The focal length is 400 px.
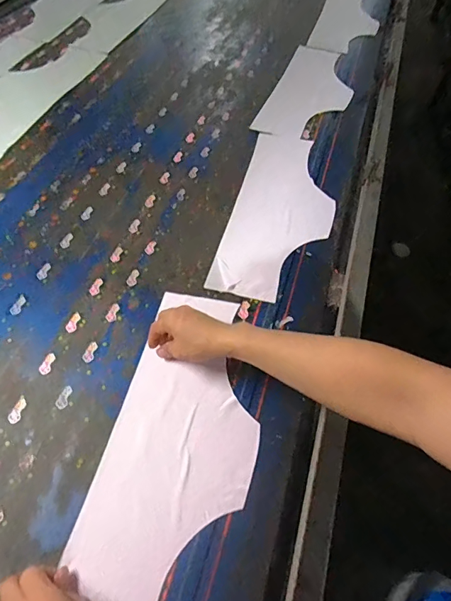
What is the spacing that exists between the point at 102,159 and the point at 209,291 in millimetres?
424

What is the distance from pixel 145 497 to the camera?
0.493 m

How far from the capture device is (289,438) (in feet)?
1.821

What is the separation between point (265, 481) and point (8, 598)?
302mm

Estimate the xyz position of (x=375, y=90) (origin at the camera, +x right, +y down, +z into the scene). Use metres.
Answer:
(0.391, -0.548, 1.051)

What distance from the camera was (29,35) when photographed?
1.205m

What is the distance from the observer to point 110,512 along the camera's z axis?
481mm

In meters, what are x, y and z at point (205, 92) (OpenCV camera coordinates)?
(-0.052, -0.534, 1.035)

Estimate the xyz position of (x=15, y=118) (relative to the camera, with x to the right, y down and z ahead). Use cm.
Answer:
(-49.8, -43.2, 95.5)

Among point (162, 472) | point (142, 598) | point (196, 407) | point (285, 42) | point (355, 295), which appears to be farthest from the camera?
point (285, 42)

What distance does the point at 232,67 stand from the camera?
1.121m

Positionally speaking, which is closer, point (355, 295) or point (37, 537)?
point (37, 537)

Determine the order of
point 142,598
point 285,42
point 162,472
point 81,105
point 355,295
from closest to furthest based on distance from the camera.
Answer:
point 142,598, point 162,472, point 355,295, point 81,105, point 285,42

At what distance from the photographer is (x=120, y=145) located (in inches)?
35.49

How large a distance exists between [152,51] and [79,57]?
0.676 ft

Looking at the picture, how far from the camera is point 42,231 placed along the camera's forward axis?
29.60 inches

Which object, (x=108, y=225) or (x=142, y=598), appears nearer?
(x=142, y=598)

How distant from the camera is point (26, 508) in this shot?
19.17 inches

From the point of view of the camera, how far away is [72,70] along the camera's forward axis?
1099 millimetres

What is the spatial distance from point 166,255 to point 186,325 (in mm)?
228

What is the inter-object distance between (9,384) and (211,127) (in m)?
0.703

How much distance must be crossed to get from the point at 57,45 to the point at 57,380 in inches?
42.47

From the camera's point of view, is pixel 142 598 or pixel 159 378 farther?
pixel 159 378
